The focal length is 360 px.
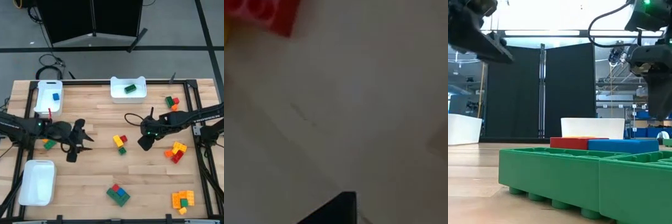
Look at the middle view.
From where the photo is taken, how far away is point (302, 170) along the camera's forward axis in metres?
0.183

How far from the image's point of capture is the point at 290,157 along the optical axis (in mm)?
185

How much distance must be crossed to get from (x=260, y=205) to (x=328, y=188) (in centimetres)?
3.8

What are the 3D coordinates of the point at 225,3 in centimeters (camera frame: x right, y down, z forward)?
(-4.8, -4.7, 17.1)

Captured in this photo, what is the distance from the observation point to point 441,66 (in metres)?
0.165

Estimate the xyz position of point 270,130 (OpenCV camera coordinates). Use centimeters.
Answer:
(-3.2, 1.0, 18.8)

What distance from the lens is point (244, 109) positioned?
0.631ft

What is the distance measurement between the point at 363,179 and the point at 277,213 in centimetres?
4.9

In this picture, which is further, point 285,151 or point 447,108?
point 285,151

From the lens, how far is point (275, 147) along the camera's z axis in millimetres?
188

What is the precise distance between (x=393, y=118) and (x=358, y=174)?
1.29 inches

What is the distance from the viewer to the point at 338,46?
0.179 metres

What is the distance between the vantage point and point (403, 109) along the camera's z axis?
0.170m

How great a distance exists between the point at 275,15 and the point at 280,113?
0.155 feet

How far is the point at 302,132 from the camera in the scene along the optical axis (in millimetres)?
184

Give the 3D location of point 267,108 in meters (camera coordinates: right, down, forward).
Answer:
(-0.034, -0.001, 0.189)

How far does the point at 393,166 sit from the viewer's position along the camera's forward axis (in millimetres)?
171

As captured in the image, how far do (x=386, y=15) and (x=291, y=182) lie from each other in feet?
0.310

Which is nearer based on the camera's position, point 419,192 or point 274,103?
point 419,192

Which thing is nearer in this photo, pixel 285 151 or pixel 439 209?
pixel 439 209

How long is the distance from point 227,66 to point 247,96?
0.019m
